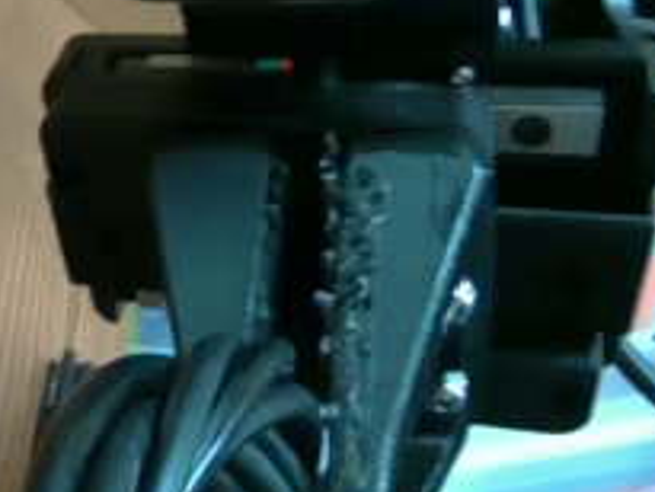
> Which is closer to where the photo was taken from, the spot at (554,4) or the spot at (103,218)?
spot at (103,218)
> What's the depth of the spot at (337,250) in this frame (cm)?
15.1
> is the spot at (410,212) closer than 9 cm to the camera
No
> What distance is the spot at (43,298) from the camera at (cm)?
63.6
